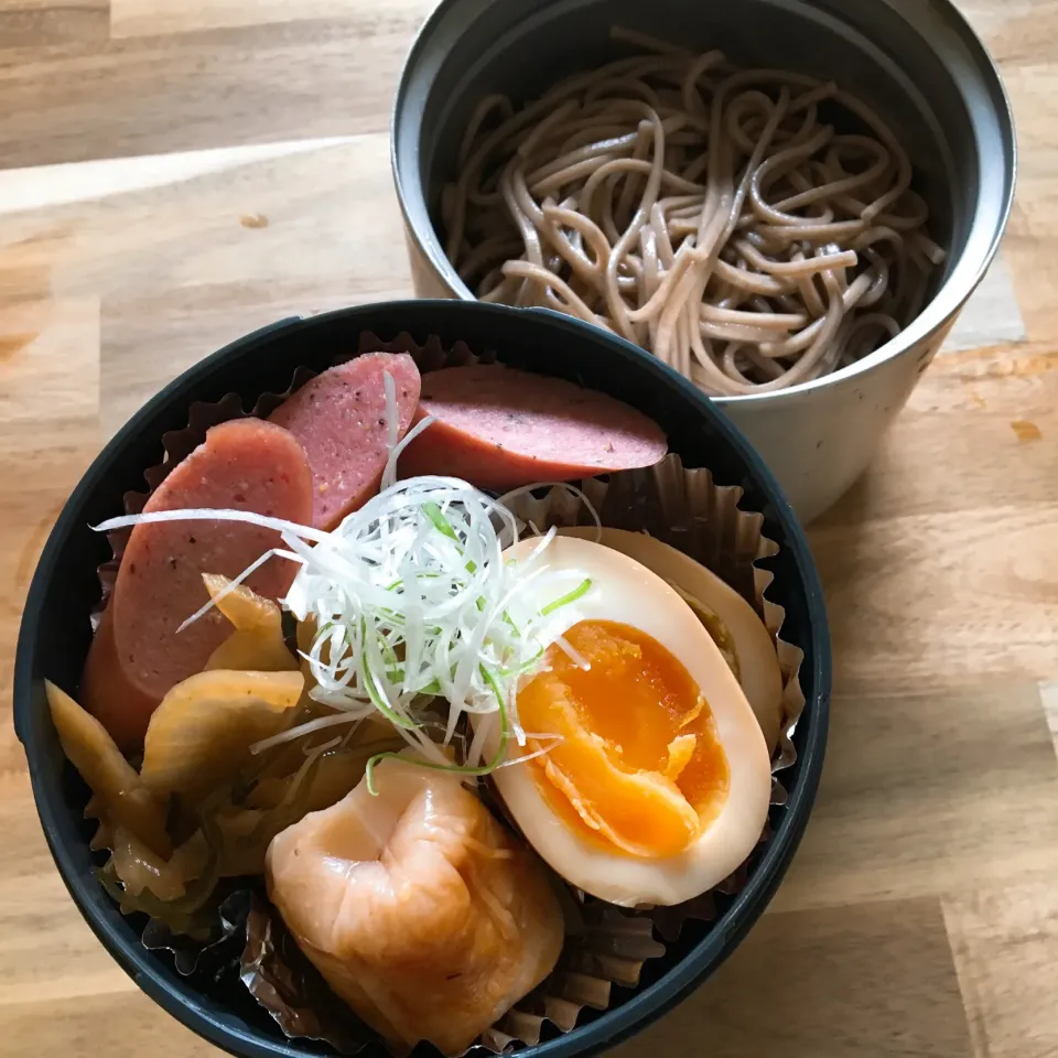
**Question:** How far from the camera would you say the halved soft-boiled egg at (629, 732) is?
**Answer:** around 25.2 centimetres

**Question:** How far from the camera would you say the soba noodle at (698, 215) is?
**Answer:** around 33.0 centimetres

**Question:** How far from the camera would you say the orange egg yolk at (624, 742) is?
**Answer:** around 25.1 centimetres

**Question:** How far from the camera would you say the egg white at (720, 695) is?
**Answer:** around 25.1 centimetres

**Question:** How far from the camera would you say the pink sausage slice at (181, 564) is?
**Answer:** around 25.5 centimetres

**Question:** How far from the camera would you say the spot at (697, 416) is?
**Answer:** around 26.6 centimetres

